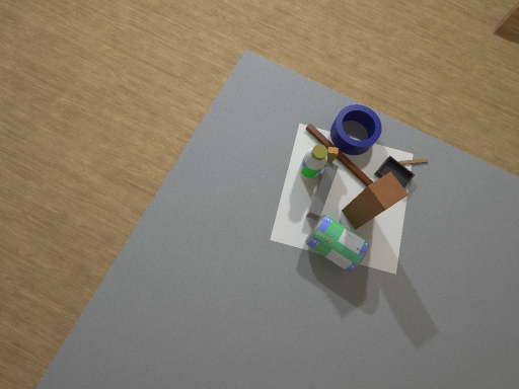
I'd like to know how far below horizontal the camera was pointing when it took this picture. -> 72 deg.
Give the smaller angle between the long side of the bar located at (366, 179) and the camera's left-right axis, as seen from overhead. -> 46 deg.
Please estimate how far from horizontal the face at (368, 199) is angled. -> 90 deg.
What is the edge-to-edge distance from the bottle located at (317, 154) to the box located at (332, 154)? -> 1.2 cm.
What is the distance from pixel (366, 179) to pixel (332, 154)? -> 10.3 cm.
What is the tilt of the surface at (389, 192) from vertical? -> 90 deg.
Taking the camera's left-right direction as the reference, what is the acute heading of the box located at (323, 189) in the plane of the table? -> 68 deg.
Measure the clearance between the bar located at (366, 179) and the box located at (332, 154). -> 1.1 cm.
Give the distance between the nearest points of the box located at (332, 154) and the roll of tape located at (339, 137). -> 3.1 cm.
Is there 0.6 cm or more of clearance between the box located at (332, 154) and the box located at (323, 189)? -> Yes.
